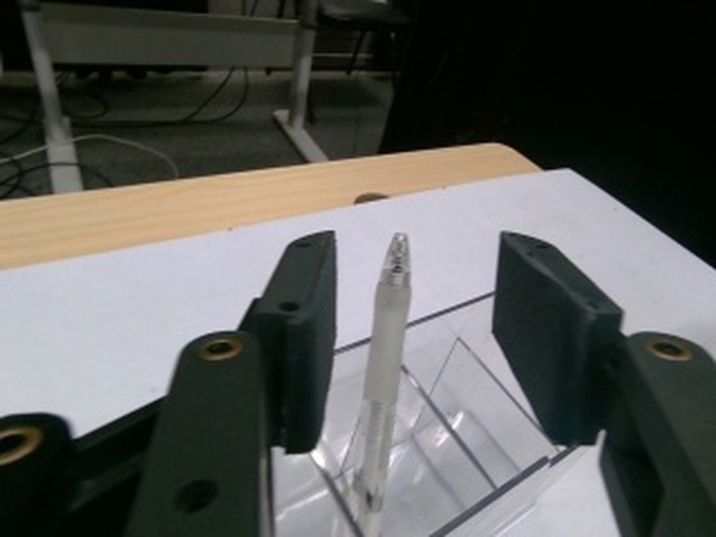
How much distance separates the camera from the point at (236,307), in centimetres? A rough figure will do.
29 centimetres
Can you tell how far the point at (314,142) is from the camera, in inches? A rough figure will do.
68 inches
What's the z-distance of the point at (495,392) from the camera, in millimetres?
225 millimetres
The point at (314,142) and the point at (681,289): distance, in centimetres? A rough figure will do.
147 centimetres
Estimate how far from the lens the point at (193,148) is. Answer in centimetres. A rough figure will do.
155 centimetres
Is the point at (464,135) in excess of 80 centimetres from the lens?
yes
